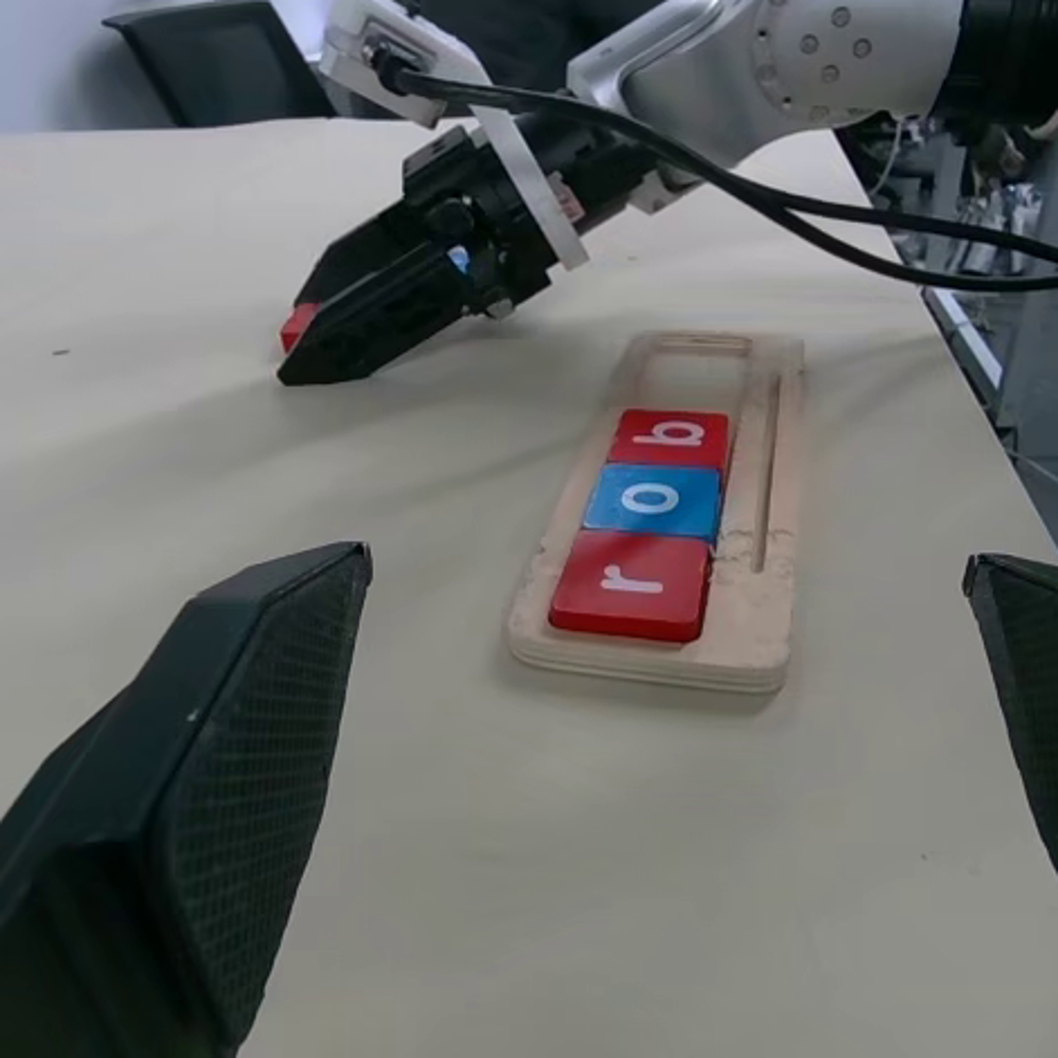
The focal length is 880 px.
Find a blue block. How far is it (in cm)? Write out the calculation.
Position in the image: (675, 502)
Edge pixels: (594, 492), (719, 506)
Size in the image = sqrt((719 - 594)^2 + (506 - 492)^2) = 126 px
Real size ≈ 3.1 cm
Depth = focal length * real size / size in the image = 880 * 3.1 / 126 = 21.7 cm
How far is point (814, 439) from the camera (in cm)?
25.5
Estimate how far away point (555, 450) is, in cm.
25.6
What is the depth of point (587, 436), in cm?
26.2
